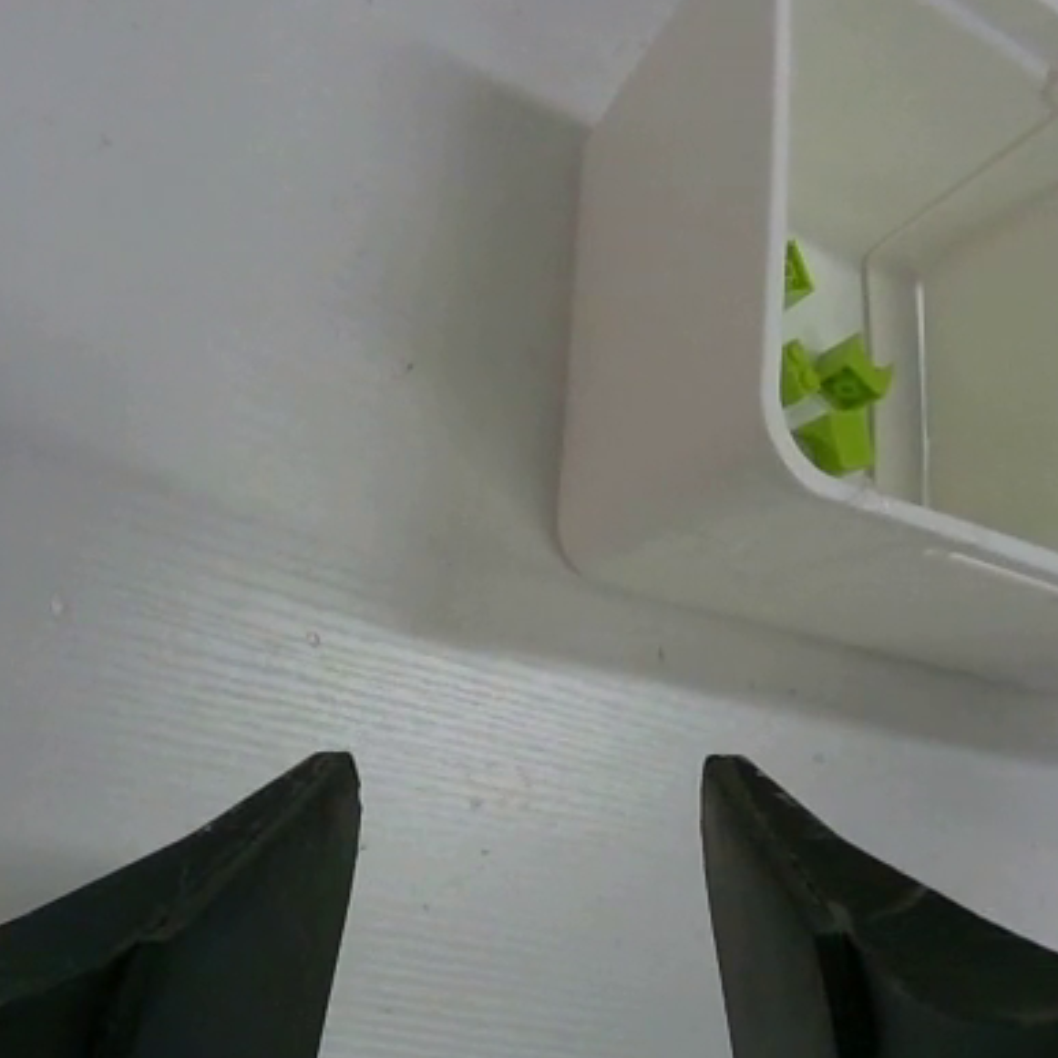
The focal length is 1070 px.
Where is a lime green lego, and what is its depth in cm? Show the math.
Position in the image: (848, 373)
Edges: (827, 350), (876, 398)
Size in the image = √((876 − 827)² + (398 − 350)²) = 69 px
True size ≈ 2.0 cm
Depth = focal length × true size / size in the image = 1070 × 2.0 / 69 = 31.0 cm
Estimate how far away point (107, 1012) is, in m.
0.071
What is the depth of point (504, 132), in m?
0.271
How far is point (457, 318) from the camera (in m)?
0.255
